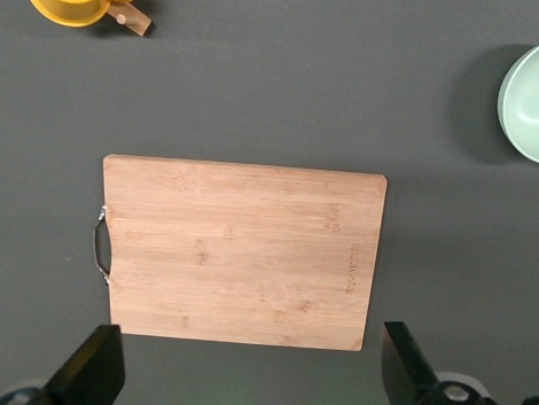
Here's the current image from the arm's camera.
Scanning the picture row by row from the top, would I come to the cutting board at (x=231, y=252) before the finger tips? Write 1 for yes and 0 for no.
1
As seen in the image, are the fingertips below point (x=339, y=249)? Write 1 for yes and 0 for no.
1
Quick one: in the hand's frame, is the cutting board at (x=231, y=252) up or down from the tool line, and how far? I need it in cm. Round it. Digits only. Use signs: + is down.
6
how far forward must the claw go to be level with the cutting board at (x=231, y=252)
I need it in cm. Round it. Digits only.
38
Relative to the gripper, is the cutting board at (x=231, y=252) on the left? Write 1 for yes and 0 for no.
1
